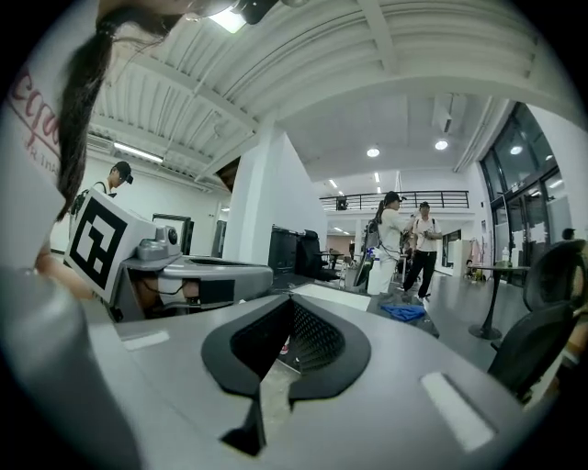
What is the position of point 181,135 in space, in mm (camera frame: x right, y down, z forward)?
(-2130, -1832, 1856)

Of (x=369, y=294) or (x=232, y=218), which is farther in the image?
(x=232, y=218)

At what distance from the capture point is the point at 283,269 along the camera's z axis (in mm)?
1847

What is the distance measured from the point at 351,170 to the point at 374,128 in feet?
7.69

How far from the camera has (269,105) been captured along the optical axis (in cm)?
143.5

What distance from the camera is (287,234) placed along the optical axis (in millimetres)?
1944

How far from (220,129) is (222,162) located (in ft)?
2.34

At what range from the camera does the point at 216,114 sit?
1.52 m

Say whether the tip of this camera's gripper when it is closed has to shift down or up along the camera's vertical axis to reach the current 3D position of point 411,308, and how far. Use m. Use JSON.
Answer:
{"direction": "down", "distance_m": 0.284}

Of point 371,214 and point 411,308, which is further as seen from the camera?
point 371,214

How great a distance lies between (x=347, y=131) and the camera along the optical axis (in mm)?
4726

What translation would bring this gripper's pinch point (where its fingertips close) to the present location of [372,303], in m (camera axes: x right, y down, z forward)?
(0.407, 0.312, 0.504)

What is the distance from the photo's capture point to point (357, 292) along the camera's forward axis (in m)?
0.79

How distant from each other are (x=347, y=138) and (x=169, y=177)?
672.8 cm

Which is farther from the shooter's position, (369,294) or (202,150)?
(202,150)

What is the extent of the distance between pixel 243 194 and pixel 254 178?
0.67 m

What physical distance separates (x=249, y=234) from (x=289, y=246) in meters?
0.77

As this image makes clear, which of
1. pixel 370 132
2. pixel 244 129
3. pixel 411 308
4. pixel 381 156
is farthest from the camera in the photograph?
pixel 381 156

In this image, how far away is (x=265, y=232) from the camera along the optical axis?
1.43m

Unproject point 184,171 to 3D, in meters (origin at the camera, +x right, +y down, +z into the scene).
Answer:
(-3.261, -1.812, 3.273)

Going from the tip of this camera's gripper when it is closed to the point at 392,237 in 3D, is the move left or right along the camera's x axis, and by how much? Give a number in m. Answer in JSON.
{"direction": "right", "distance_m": 1.081}

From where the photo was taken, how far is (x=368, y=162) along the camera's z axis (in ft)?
19.24

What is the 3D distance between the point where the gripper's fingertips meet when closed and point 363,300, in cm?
74.1

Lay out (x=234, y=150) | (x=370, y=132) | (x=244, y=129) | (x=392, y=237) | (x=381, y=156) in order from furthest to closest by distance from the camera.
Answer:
(x=381, y=156)
(x=370, y=132)
(x=234, y=150)
(x=244, y=129)
(x=392, y=237)

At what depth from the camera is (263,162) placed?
1.41 meters

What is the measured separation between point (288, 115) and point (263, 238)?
1.48 meters

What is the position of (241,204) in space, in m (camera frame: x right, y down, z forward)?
(-0.807, -0.426, 2.004)
